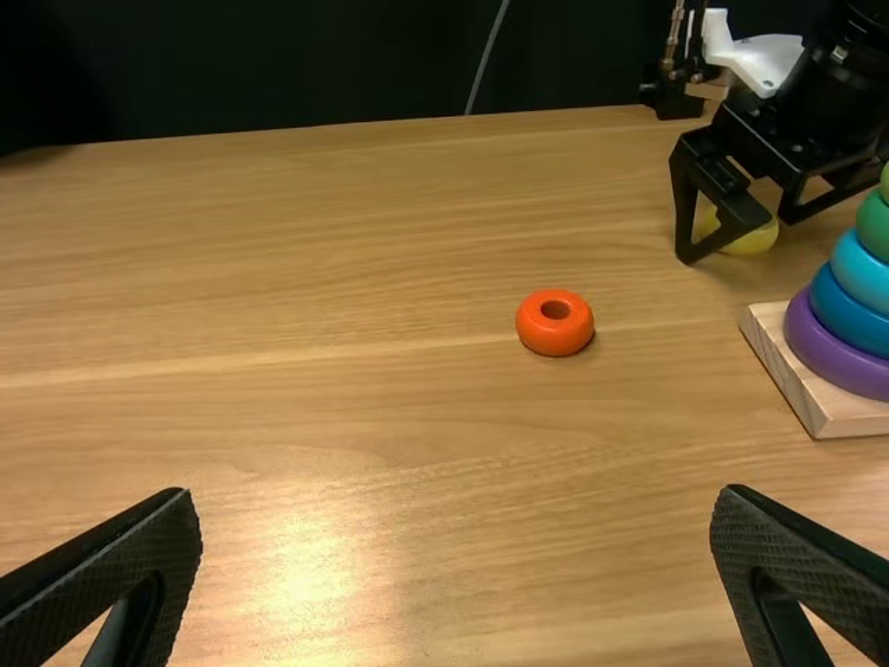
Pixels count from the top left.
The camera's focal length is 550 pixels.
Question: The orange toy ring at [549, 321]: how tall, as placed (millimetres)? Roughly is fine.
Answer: Roughly 20 millimeters.

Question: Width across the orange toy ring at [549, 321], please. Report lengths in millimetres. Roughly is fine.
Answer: Roughly 42 millimeters.

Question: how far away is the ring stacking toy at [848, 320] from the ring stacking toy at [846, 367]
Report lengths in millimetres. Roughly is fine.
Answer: Roughly 21 millimeters.

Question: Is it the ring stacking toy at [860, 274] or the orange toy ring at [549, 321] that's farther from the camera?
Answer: The orange toy ring.

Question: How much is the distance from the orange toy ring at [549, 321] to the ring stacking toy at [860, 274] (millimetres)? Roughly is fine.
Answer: Roughly 139 millimeters.

